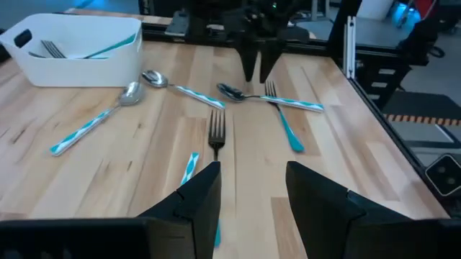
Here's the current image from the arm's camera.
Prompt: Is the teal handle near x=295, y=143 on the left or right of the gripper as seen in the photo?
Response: right

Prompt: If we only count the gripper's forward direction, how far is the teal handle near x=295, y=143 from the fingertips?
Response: ~23.7 centimetres

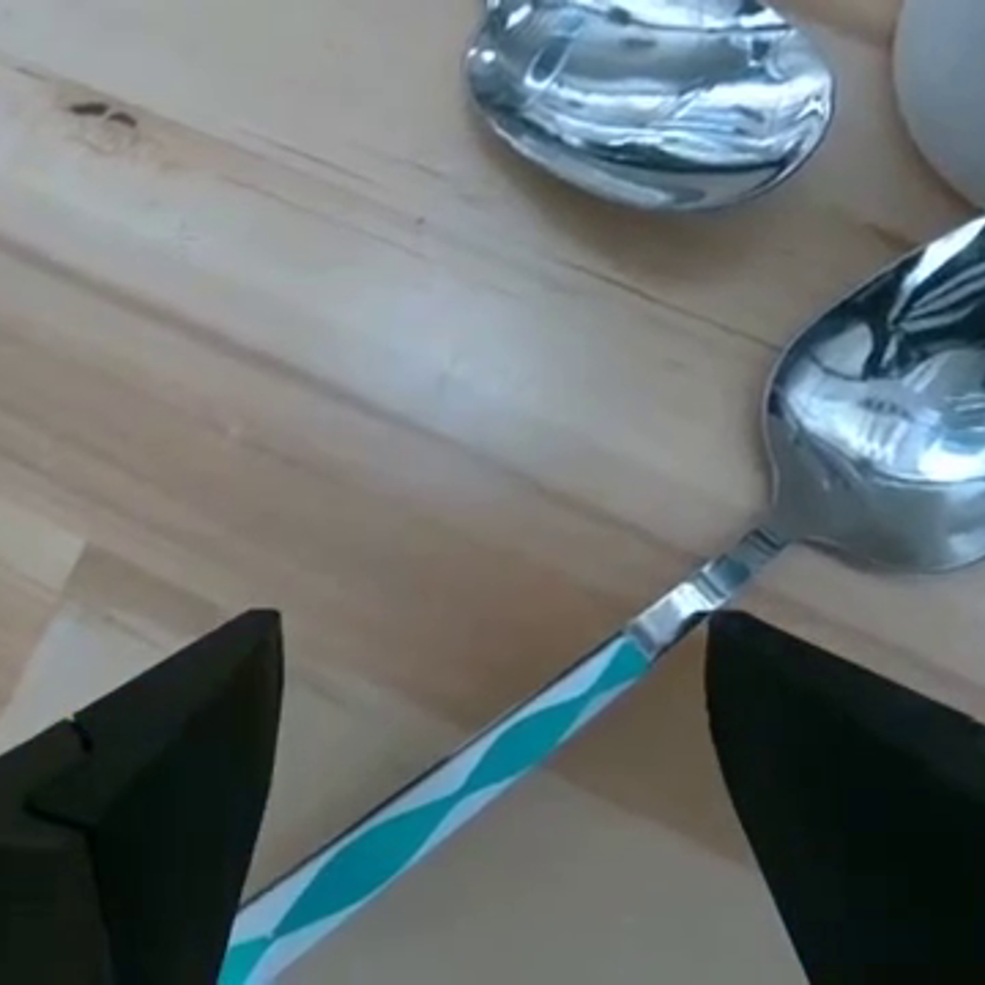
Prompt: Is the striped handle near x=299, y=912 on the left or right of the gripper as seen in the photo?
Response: left

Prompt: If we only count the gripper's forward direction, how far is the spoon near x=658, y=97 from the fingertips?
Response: ~2.9 centimetres

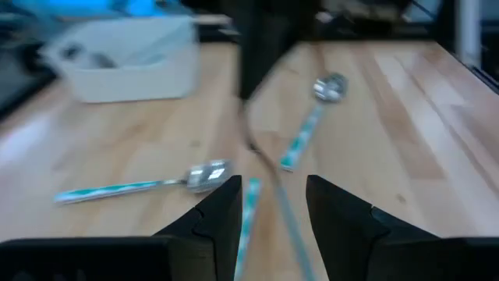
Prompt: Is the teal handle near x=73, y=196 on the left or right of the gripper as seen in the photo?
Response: left

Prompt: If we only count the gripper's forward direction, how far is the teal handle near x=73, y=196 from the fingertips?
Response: ~12.2 centimetres

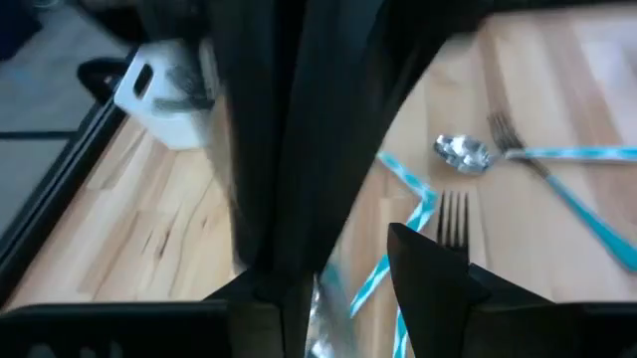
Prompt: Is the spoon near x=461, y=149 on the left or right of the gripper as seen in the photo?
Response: right

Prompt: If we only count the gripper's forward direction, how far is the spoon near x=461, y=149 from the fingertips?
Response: ~21.2 centimetres

